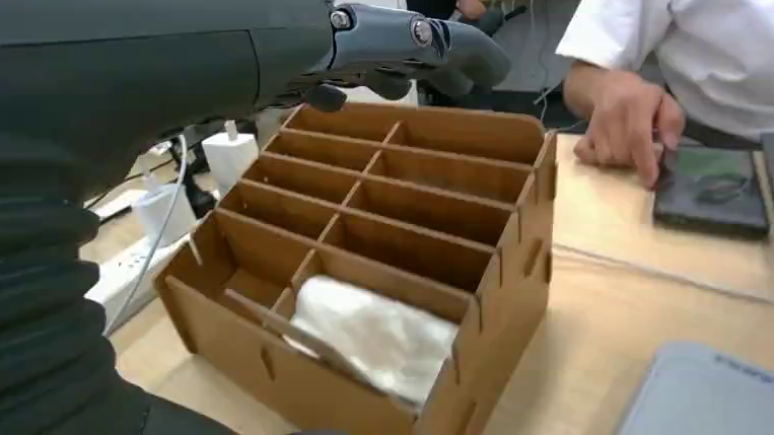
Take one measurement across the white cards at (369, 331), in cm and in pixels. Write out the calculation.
Physical size ≈ 3.5 cm
Edge pixels: (352, 364), (387, 298)
Apparent size = √((387 − 352)² + (364 − 298)²) = 75 px
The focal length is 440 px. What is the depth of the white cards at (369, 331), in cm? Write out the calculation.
Depth = focal length × physical size ÷ apparent size = 440 × 3.5 ÷ 75 = 20.5 cm
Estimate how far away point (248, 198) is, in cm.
31.9
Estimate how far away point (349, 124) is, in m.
0.319
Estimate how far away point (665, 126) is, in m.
0.448
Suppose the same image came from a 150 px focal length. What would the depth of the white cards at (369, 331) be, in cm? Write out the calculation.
Depth = focal length × physical size ÷ apparent size = 150 × 3.5 ÷ 75 = 7.0 cm
